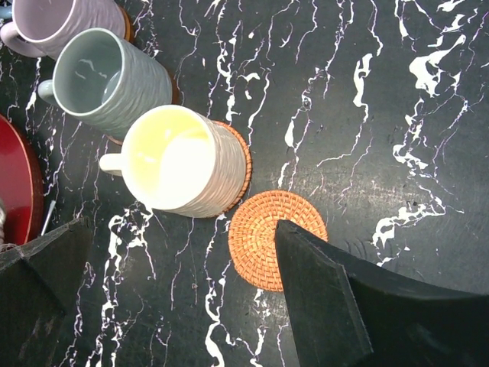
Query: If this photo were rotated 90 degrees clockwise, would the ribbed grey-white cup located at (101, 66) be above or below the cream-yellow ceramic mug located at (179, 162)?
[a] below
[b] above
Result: b
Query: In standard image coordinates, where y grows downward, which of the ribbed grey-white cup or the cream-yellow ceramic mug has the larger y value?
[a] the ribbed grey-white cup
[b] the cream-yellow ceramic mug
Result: b
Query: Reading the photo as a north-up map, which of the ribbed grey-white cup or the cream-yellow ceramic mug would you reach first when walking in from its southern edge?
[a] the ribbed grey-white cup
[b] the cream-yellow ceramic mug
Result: b
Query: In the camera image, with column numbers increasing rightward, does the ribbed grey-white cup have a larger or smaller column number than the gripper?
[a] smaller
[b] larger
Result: a
